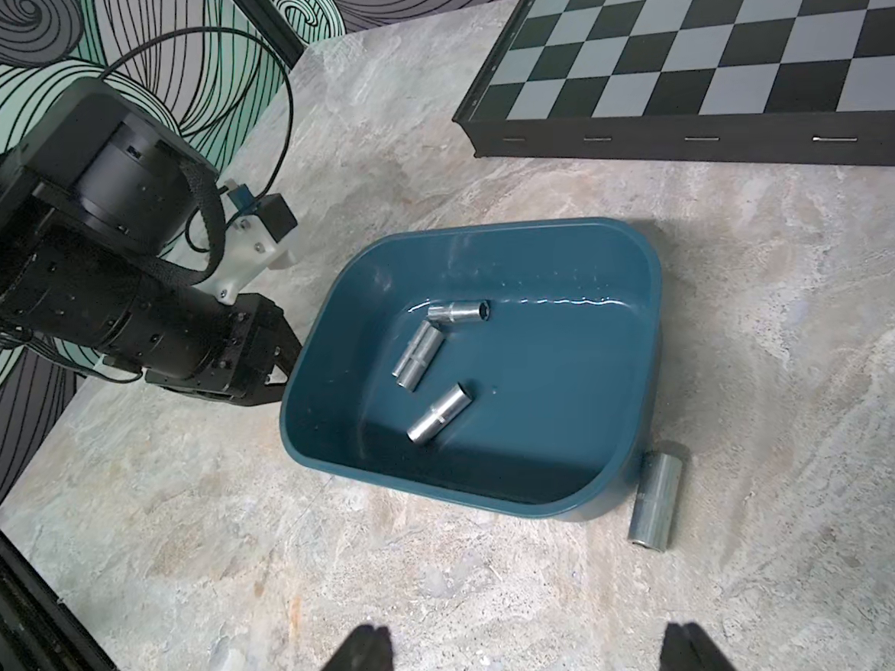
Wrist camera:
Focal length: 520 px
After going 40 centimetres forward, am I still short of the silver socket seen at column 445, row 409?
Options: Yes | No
No
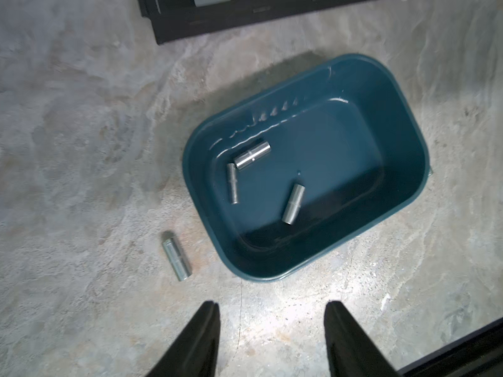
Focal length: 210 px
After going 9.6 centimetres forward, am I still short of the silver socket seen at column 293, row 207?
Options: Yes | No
Yes
